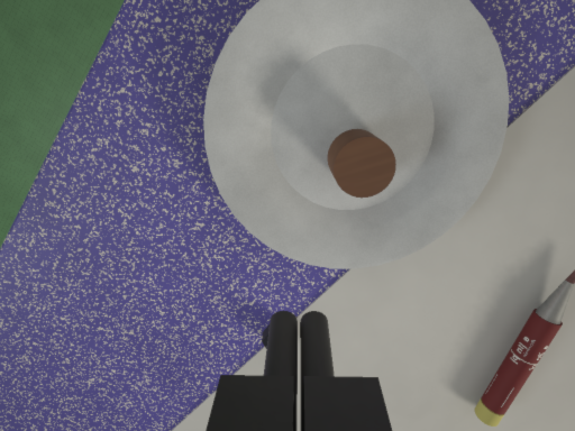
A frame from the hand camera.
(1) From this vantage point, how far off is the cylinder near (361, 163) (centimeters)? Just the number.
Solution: 19.4
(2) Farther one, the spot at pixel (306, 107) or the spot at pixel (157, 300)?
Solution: spot at pixel (157, 300)
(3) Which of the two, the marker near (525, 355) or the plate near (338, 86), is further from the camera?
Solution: marker
